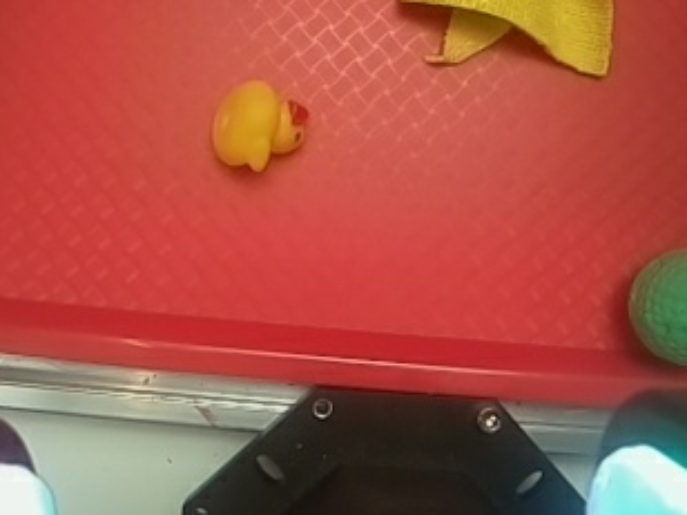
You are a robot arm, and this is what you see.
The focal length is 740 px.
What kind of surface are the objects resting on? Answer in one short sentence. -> They are resting on a red, textured surface with a raised edge, like a tray.
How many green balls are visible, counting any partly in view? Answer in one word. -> One
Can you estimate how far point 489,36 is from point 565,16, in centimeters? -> 3.0 centimetres
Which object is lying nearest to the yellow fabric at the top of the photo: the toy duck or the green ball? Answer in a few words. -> The toy duck
